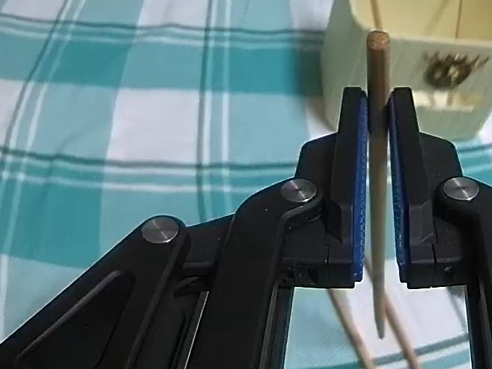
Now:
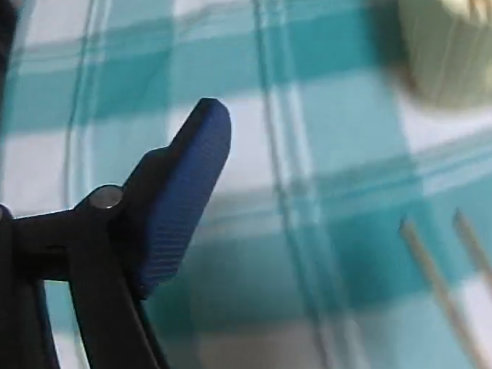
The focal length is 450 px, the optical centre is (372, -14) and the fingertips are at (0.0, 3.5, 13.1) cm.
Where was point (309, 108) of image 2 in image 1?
[235, 112]
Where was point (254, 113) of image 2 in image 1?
[190, 107]
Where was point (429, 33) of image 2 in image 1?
[339, 68]
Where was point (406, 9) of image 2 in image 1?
[326, 55]
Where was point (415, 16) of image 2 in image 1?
[331, 57]
